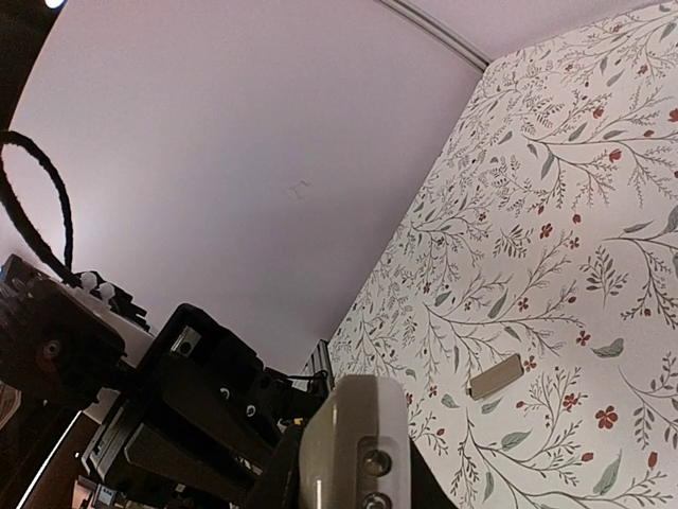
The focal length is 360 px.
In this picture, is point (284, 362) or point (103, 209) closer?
point (103, 209)

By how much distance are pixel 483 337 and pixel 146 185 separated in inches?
26.91

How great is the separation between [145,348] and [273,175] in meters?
0.594

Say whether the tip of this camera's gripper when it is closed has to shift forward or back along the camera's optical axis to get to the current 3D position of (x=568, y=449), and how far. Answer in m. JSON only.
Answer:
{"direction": "forward", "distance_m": 0.100}

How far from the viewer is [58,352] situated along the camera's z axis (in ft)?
0.295

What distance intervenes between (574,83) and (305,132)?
501 mm

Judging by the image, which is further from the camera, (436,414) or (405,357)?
(405,357)

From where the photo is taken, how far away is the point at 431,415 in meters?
0.353

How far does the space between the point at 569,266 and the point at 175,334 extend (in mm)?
305

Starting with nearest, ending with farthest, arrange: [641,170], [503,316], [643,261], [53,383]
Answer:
[53,383]
[643,261]
[641,170]
[503,316]

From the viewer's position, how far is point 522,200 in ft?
1.245

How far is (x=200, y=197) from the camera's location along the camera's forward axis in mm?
701

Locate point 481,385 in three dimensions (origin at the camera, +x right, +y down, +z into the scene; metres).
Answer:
(0.131, 0.123, 0.303)

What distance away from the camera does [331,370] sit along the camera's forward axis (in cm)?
67.7

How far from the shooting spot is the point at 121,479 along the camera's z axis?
113 mm

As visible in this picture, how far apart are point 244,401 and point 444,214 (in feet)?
1.515

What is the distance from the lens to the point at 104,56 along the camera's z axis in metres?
0.584

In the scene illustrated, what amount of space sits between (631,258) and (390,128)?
0.579m

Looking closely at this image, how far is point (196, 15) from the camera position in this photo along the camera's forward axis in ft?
1.960

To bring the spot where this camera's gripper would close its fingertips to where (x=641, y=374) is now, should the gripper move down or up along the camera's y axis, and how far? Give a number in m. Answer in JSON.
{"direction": "down", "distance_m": 0.027}

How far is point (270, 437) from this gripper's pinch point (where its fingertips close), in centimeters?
7.8

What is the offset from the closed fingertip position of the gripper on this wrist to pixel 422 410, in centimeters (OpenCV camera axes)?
(9.0, 12.3, 27.8)

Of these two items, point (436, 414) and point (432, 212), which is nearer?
point (436, 414)

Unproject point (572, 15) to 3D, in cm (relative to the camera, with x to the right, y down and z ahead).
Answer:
(35.1, -35.9, 38.6)

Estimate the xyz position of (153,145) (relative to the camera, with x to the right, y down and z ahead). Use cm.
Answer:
(-38.7, -22.1, 65.7)

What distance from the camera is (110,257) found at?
699mm

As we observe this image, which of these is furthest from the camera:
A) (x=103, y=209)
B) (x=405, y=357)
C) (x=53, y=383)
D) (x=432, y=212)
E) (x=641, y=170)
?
(x=103, y=209)
